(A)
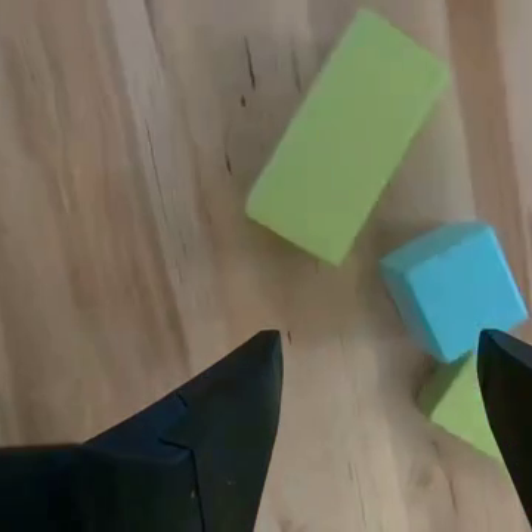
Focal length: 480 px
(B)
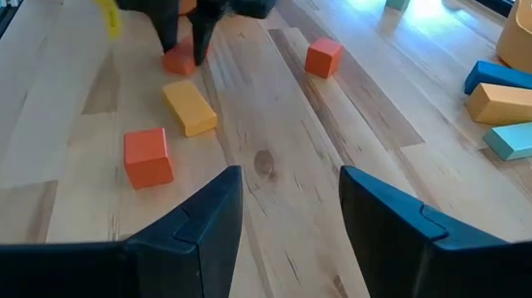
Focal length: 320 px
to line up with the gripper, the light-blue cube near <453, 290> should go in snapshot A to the left.
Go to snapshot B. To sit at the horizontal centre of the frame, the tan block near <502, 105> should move left.
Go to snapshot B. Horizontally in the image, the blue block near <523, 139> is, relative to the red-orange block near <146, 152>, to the right.
